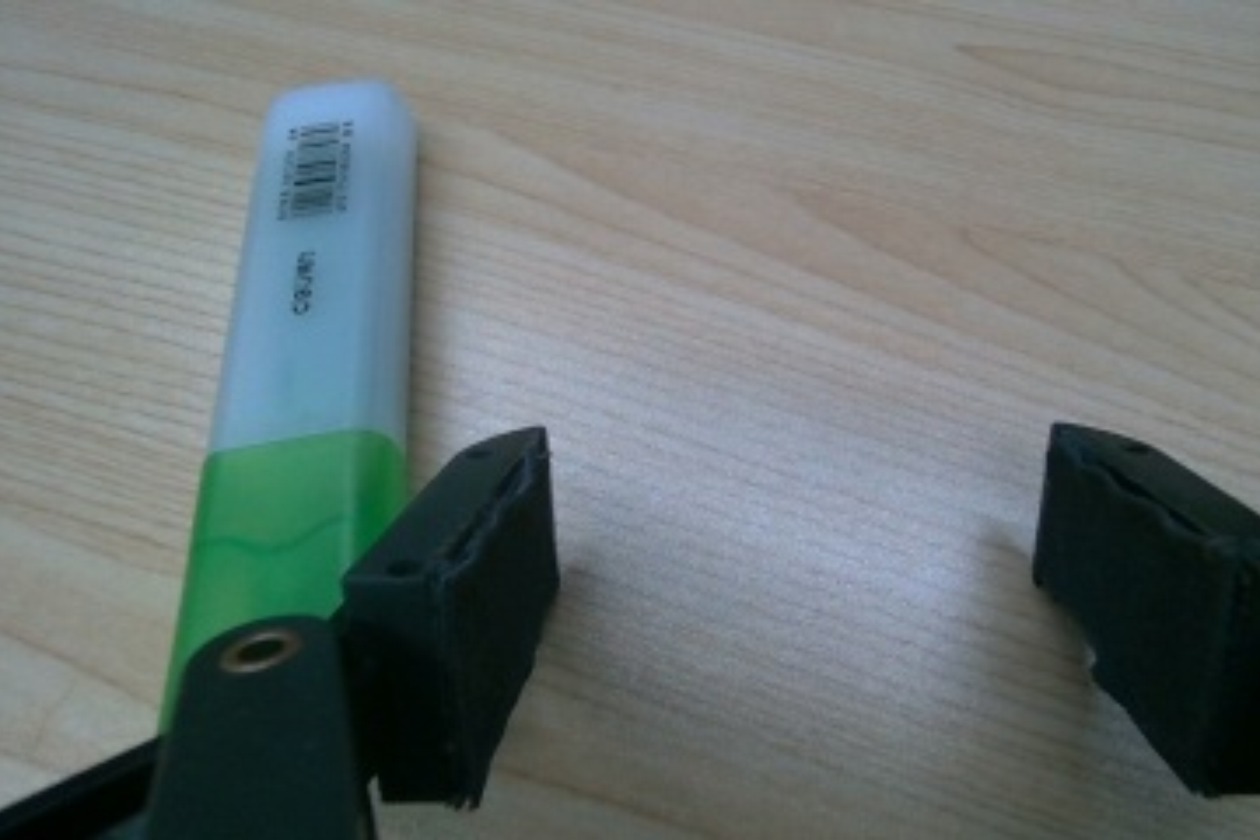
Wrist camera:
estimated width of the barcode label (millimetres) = 11
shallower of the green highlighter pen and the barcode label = green highlighter pen
